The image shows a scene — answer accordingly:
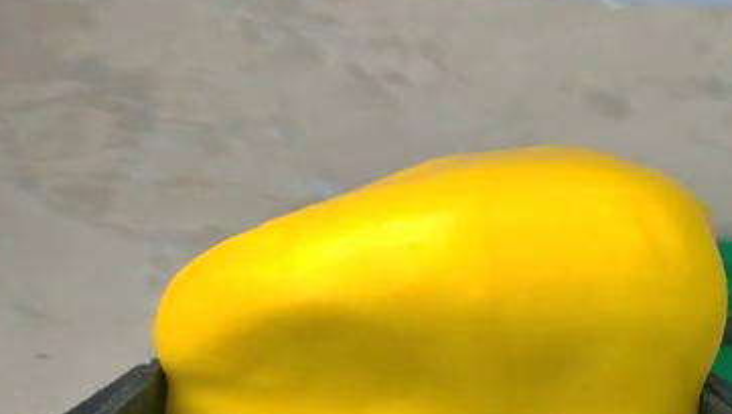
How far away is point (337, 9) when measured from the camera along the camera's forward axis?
53.3 centimetres

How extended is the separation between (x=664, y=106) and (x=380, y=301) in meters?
0.376

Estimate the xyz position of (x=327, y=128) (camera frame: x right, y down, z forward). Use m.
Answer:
(-0.020, -0.043, 0.494)

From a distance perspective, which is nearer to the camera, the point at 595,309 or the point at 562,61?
the point at 595,309

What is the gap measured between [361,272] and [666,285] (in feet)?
0.136

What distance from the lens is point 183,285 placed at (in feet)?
0.449

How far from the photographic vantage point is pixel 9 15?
586 mm

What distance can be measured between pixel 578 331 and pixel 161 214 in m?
0.400

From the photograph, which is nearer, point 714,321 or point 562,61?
point 714,321

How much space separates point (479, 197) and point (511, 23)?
15.71 inches

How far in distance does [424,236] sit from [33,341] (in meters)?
0.401

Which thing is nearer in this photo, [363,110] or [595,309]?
[595,309]

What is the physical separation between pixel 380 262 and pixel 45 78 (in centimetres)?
48.4

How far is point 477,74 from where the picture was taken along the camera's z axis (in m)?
0.490

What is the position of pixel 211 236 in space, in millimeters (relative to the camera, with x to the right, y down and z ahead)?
(-81, 16, 477)

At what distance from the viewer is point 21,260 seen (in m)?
0.496

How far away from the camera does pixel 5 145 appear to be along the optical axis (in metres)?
0.537

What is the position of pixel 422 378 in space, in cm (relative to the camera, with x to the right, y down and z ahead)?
(0.8, 2.4, 12.1)

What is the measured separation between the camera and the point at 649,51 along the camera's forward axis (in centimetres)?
47.3

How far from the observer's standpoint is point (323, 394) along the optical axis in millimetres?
126

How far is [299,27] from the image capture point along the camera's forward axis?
0.532 meters
